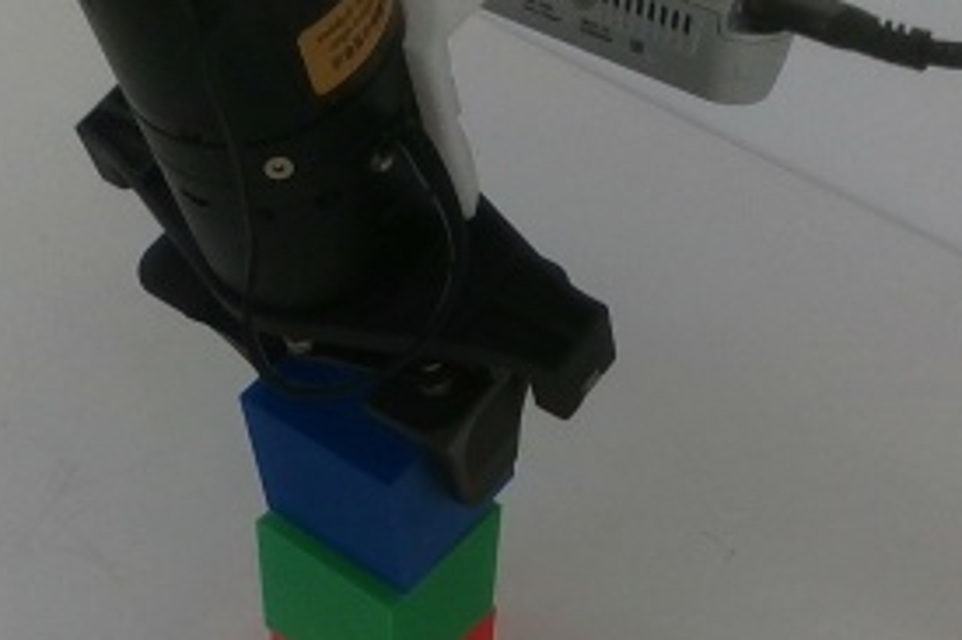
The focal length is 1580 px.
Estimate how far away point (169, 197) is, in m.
0.33
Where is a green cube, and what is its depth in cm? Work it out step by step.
Pixel: (379, 631)
Endpoints: (269, 613), (492, 606)
Size in the image = sqrt((492 - 269)^2 + (613 - 606)^2) = 223 px
Actual size ≈ 6.7 cm
Depth = focal length * actual size / size in the image = 1580 * 6.7 / 223 = 47.5 cm
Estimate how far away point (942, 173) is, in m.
0.69
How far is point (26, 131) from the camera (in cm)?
71.7
